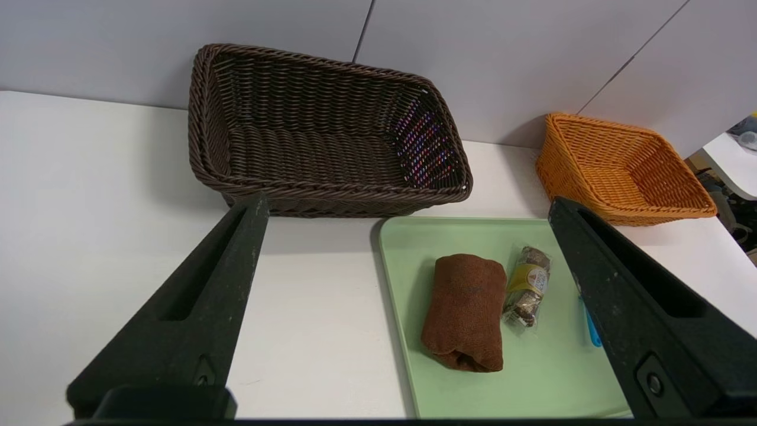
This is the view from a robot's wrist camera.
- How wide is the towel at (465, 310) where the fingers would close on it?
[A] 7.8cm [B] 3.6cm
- A
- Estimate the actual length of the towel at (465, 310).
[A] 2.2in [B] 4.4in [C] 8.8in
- B
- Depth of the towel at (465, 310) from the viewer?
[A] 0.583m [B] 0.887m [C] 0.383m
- C
